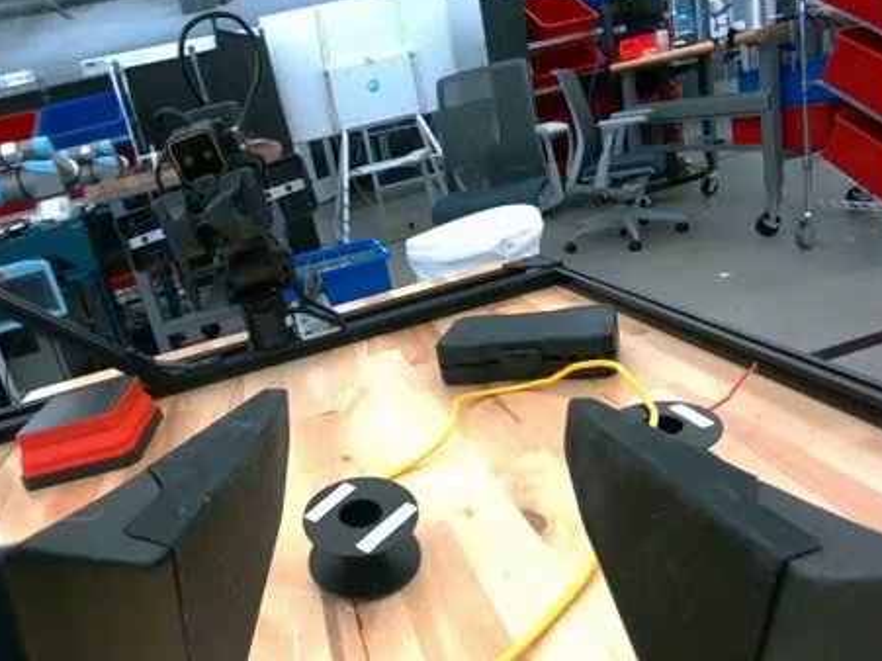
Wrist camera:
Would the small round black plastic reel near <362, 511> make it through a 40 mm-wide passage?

no

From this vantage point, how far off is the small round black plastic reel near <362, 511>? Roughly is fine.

About 379 mm.

